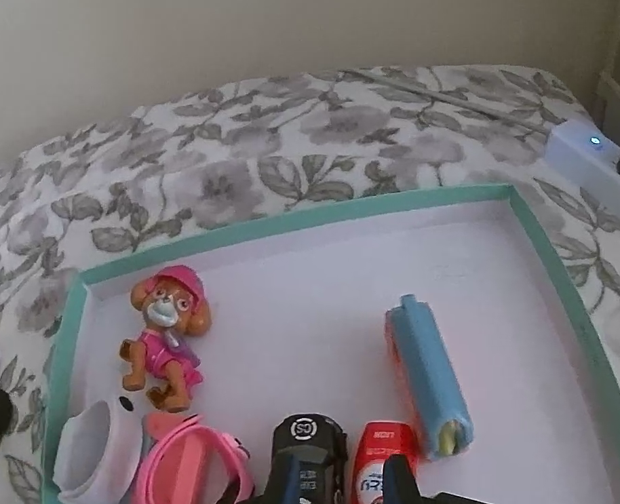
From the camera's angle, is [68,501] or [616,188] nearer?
[68,501]

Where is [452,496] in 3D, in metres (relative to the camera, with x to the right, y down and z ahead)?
(0.048, 0.081, 0.117)

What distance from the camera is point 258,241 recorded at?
258 millimetres

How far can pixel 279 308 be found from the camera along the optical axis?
0.238 m

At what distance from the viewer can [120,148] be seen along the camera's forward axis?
41.2 centimetres

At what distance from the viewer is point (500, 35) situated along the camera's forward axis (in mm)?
420

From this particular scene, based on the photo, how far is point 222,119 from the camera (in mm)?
400

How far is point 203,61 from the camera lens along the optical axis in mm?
465

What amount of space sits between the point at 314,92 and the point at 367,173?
156 millimetres

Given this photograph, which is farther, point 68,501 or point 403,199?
point 403,199

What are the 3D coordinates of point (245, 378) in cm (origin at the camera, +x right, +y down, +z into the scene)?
(-3.4, 6.6, 21.2)

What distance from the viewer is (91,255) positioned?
0.307 meters

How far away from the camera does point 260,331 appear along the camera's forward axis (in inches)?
9.04

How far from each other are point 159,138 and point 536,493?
0.431 metres

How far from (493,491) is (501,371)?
0.063 metres

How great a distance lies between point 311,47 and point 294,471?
46.6 centimetres

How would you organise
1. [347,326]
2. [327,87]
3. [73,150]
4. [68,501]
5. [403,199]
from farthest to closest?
[73,150] > [327,87] > [403,199] > [347,326] > [68,501]

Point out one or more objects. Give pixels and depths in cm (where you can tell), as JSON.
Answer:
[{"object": "small red tube", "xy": [376, 458]}, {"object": "black toy car", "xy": [313, 441], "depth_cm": 16.4}, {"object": "pink plastic band", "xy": [187, 489]}, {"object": "blue cylindrical case", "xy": [431, 374], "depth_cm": 15.6}, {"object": "grey floral bedspread", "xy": [262, 170], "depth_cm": 31.4}]
